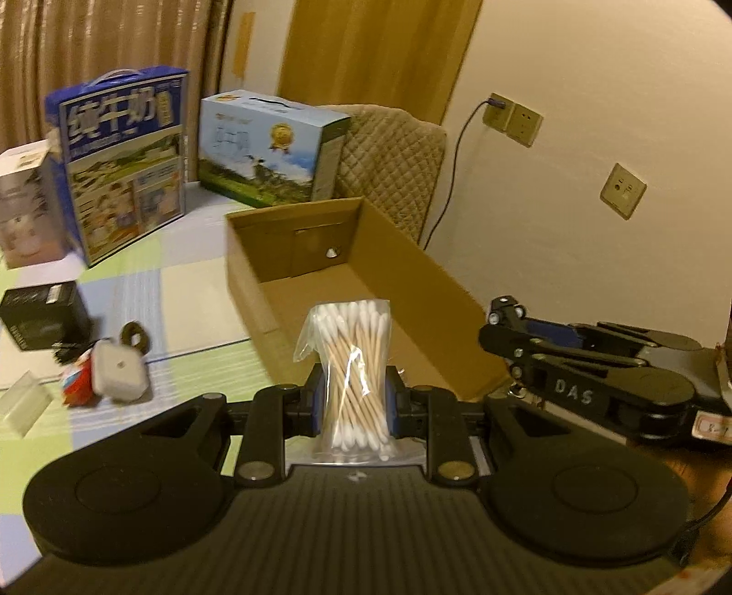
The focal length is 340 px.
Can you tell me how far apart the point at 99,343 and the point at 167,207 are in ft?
1.033

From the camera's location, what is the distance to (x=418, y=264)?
1.433ft

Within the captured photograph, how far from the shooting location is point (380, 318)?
15.7 cm

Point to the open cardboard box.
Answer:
(403, 256)

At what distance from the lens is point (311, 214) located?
1.528ft

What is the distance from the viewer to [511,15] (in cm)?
59.7

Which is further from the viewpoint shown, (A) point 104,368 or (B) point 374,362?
(A) point 104,368

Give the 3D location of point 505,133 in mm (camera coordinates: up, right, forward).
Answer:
(397, 376, 742)

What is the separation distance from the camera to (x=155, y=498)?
4.6 centimetres

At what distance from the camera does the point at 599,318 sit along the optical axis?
0.629m

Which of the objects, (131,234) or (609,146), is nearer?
(131,234)

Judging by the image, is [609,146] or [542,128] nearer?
[609,146]

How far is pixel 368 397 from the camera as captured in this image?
13.0cm

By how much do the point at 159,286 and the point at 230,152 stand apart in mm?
300

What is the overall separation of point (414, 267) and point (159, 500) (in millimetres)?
421

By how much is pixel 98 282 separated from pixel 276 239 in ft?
0.971

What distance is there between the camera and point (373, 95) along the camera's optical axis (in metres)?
0.747

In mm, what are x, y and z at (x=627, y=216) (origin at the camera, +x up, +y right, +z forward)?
(153, 557, 530)
